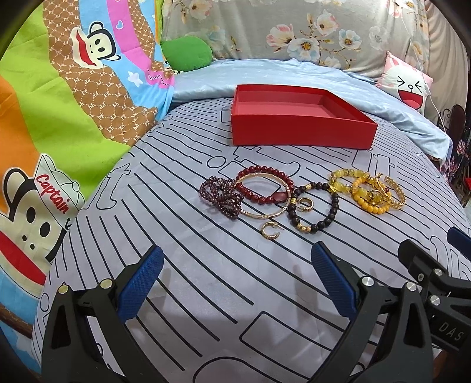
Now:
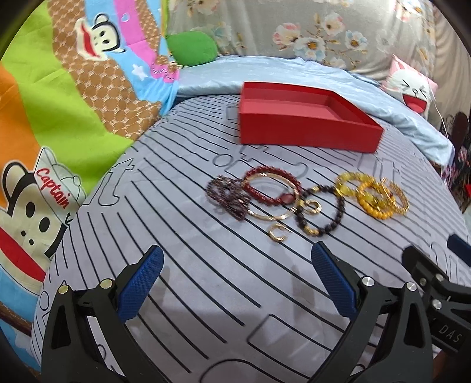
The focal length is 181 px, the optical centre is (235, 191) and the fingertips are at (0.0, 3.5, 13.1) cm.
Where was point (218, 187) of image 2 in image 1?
[211, 188]
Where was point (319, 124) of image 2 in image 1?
[313, 123]
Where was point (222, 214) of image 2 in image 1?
[215, 214]
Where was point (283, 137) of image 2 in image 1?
[276, 137]
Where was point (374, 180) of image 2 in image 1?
[369, 175]
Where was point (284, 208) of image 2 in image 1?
[276, 206]
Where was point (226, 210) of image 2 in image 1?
[219, 210]
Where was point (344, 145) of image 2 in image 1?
[339, 143]
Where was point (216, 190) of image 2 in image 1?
[209, 191]
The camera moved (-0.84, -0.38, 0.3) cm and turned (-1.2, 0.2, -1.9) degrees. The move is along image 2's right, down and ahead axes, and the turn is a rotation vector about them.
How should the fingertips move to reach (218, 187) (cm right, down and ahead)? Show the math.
Match in image 1: (211, 188)
Lens distortion: small
Without the rotation = (211, 188) rotated by (1.2, -0.2, 1.9) degrees = (211, 183)
Disparity in x = 211 − 218 = -7 px, too small to triangulate
Depth ≈ 18.7 cm
Right of the camera = (x − centre x) × depth ÷ focal length = (218 − 235) × 18.7 ÷ 181 = -1.8 cm
Down from the camera = (y − centre y) × depth ÷ focal length = (187 − 191) × 18.7 ÷ 181 = -0.4 cm
From the fingertips = (right, down, depth) − fingertips = (-1.8, -0.4, 18.7) − (0.0, 3.5, 13.1) = (-1.8, -3.9, 5.6) cm
Would closing now pinch that exact spot? no
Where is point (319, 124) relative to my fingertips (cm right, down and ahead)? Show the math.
Match in image 1: (313, 123)
Lens distortion: too large to triangulate
Depth ≈ 22.2 cm
Right of the camera ≈ 11.8 cm
Down from the camera ≈ -9.4 cm
From the fingertips = (right, down, depth) − fingertips = (11.8, -9.4, 22.2) − (0.0, 3.5, 13.1) = (11.8, -12.9, 9.1) cm
Would closing now pinch that exact spot? no
